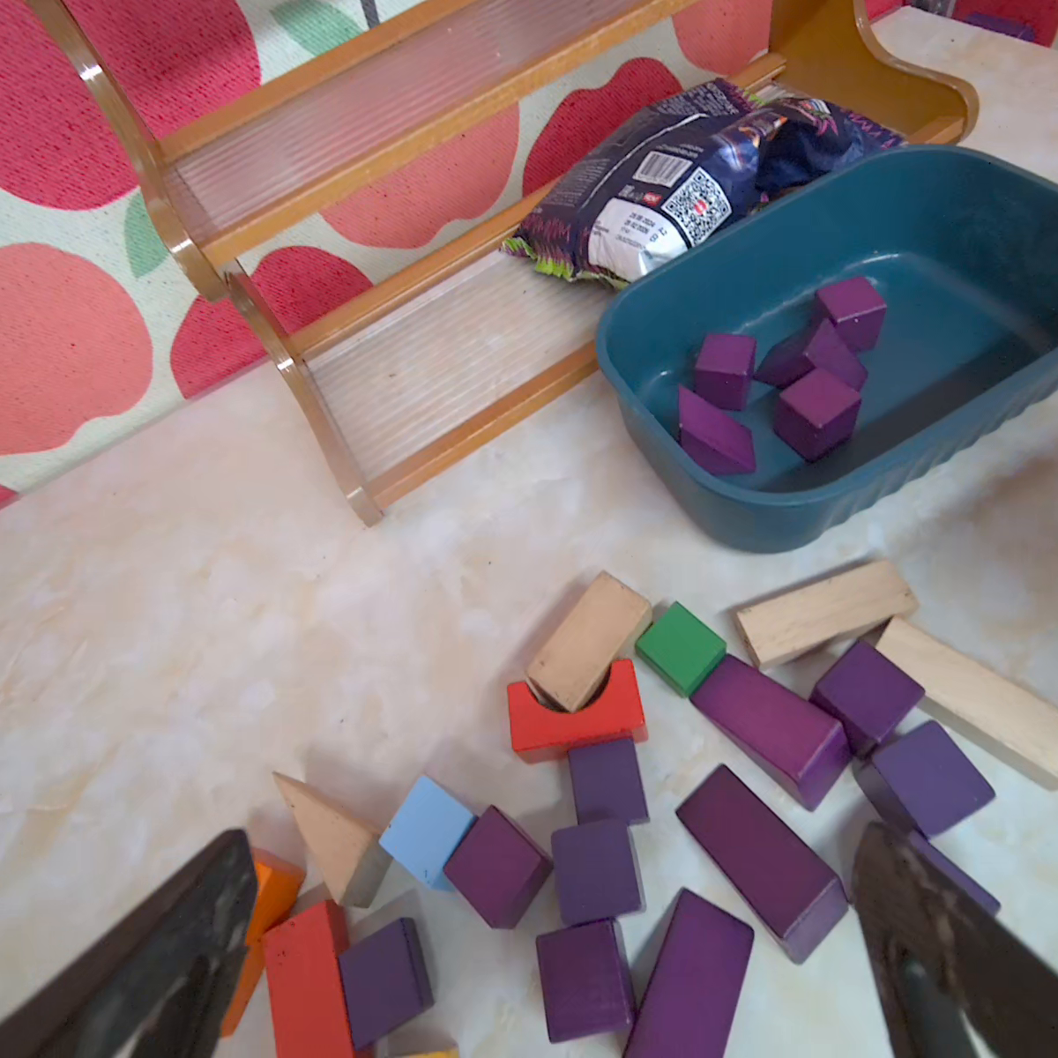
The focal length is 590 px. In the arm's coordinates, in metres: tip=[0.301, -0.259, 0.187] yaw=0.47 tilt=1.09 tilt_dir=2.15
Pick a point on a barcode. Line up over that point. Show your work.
Barcode: pixel (660, 168)
Where the gripper would land: (627, 908)
Offset right in the image ≈ 0.052 m
Offset up in the image ≈ 0.352 m
Image right, in the arm's axes = (cos(yaw), sin(yaw)) = (cos(0.47), sin(0.47)) = (0.892, 0.453)
Image up, in the arm's axes = (-sin(yaw), cos(yaw)) = (-0.453, 0.892)
Move = offset right · image right + offset up · image up = 0.052 · (0.892, 0.453) + 0.352 · (-0.453, 0.892) = (-0.113, 0.338) m
New position = tip + move = (0.301, -0.259) + (-0.113, 0.338) = (0.188, 0.079) m
Distance to move = √((-0.113)² + 0.338²) = 0.356 m
Lined up to begin with (within 0.02 m)? 0.356 ≥ 0.02, so no
